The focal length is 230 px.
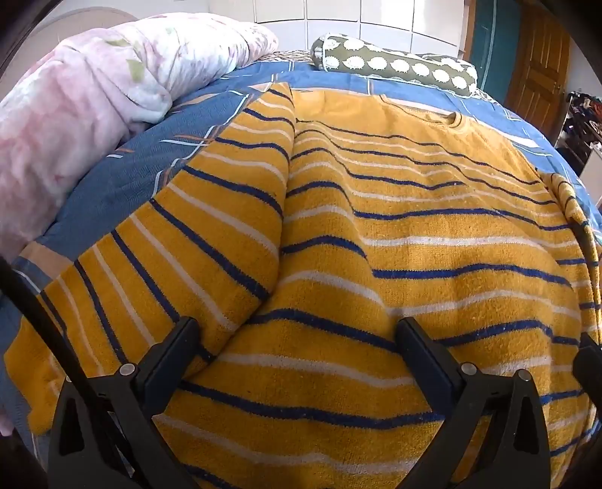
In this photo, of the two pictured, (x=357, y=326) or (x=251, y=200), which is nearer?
(x=357, y=326)

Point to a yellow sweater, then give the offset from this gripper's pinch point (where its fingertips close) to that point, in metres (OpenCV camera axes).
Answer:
(414, 211), offset (0.075, -0.062, 0.005)

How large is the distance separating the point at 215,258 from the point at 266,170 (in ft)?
0.214

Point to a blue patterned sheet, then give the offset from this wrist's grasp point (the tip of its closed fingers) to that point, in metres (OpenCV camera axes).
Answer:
[124,181], offset (-0.171, -0.105, 0.042)

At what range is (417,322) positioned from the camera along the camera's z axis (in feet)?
0.321

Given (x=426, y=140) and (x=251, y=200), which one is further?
(x=426, y=140)

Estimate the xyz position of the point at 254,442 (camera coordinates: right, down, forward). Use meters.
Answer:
(-0.017, 0.074, 0.066)

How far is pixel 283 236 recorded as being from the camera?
0.407 ft

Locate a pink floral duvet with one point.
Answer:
[87,98]

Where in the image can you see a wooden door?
(538, 68)

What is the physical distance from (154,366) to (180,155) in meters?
0.197

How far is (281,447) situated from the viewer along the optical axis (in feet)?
0.212

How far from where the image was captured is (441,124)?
0.235 metres

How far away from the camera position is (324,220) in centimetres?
11.8

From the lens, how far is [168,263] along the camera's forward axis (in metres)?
0.116

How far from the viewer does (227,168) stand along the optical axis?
0.150 meters

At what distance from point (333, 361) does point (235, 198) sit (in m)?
0.103

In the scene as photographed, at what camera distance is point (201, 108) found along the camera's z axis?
272mm

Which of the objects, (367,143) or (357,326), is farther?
(367,143)

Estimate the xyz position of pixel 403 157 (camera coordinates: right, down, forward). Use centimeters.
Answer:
(9.3, -8.5, 17.9)

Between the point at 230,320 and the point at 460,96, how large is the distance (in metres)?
0.644
